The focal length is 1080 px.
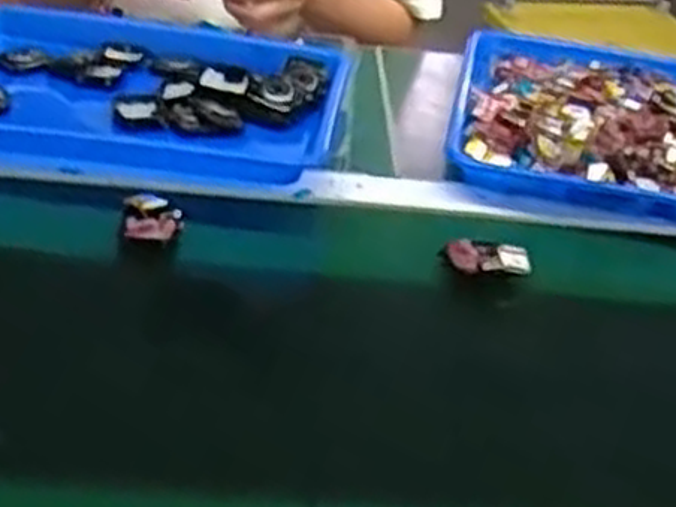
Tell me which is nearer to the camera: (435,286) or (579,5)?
(435,286)

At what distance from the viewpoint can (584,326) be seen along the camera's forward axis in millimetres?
721

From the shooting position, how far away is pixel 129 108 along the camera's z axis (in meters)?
0.793

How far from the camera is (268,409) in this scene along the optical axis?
69.7cm

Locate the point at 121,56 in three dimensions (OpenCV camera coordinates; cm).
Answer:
(-17.7, -16.2, 88.6)

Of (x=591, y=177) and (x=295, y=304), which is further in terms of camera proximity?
(x=591, y=177)

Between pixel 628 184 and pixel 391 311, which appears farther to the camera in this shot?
pixel 628 184

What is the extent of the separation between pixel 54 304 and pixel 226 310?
11.4 centimetres

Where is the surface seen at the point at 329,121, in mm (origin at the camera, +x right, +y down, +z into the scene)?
(-6, -98, 809)

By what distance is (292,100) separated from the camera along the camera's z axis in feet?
2.712

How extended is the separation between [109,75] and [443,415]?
37.5 cm

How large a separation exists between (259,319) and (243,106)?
192 millimetres

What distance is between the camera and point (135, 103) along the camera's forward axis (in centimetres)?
79.9

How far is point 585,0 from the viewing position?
2585 mm

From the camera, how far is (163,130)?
79.6 cm

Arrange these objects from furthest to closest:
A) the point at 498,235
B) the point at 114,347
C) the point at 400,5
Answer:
the point at 400,5, the point at 498,235, the point at 114,347

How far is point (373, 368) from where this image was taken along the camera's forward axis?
700 mm

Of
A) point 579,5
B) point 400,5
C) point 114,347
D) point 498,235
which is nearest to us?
point 114,347

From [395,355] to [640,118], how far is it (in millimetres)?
322

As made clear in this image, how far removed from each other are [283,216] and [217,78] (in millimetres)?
131

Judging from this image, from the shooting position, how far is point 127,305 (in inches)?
27.26

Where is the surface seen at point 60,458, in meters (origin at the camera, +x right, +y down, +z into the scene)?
(-0.183, 0.135, 0.710)

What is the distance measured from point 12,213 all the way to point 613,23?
1998 millimetres
